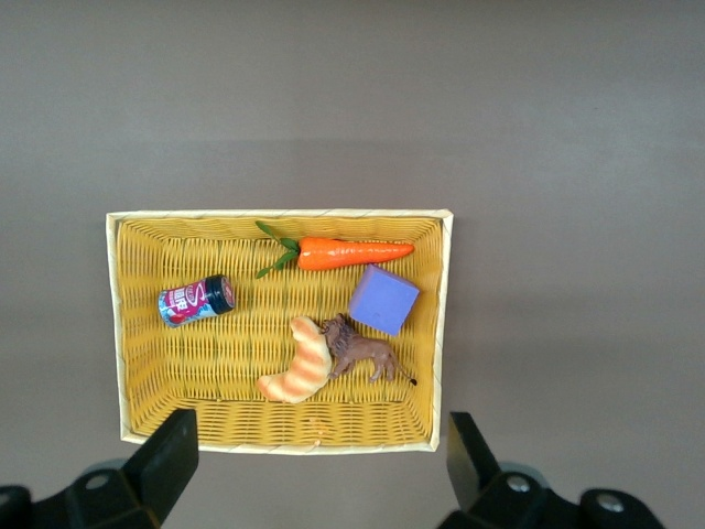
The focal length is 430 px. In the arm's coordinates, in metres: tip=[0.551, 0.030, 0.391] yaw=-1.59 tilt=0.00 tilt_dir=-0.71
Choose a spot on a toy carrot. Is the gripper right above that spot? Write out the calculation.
Toy carrot: at (316, 252)
Going straight down, the gripper lands at: (343, 278)
Error right in the picture ≈ -0.031 m
Error up in the picture ≈ 0.037 m
Picture right, in the arm's axes = (cos(yaw), sin(yaw)) = (cos(-1.59), sin(-1.59)) = (-0.019, -1.000)
Picture up, in the arm's axes = (-sin(yaw), cos(yaw)) = (1.000, -0.019)
Move = error right · picture right + error up · picture up = -0.031 · (-0.019, -1.000) + 0.037 · (1.000, -0.019) = (0.038, 0.030) m
Goal = tip + move = (0.551, 0.030) + (0.038, 0.030) = (0.589, 0.060) m
Length of the move = √(0.038² + 0.030²) = 0.048 m
Lined up (within 0.02 m)? 0.048 ≥ 0.02, so no
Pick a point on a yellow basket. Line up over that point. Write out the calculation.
Yellow basket: at (204, 364)
Going straight down, the gripper lands at: (343, 278)
Error right in the picture ≈ -0.187 m
Error up in the picture ≈ -0.112 m
Picture right, in the arm's axes = (cos(yaw), sin(yaw)) = (cos(-1.59), sin(-1.59)) = (-0.019, -1.000)
Picture up, in the arm's axes = (-sin(yaw), cos(yaw)) = (1.000, -0.019)
Move = error right · picture right + error up · picture up = -0.187 · (-0.019, -1.000) + (-0.112) · (1.000, -0.019) = (-0.108, 0.189) m
Goal = tip + move = (0.551, 0.030) + (-0.108, 0.189) = (0.443, 0.219) m
Length of the move = √((-0.108)² + 0.189²) = 0.218 m
Lined up before moving (within 0.02 m)? 0.218 ≥ 0.02, so no
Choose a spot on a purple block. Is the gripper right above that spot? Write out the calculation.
Purple block: at (382, 300)
Going straight down, the gripper lands at: (343, 278)
Error right in the picture ≈ 0.045 m
Error up in the picture ≈ -0.016 m
Picture right, in the arm's axes = (cos(yaw), sin(yaw)) = (cos(-1.59), sin(-1.59)) = (-0.019, -1.000)
Picture up, in the arm's axes = (-sin(yaw), cos(yaw)) = (1.000, -0.019)
Move = error right · picture right + error up · picture up = 0.045 · (-0.019, -1.000) + (-0.016) · (1.000, -0.019) = (-0.017, -0.045) m
Goal = tip + move = (0.551, 0.030) + (-0.017, -0.045) = (0.534, -0.015) m
Length of the move = √((-0.017)² + (-0.045)²) = 0.048 m
Lined up (within 0.02 m)? 0.048 ≥ 0.02, so no
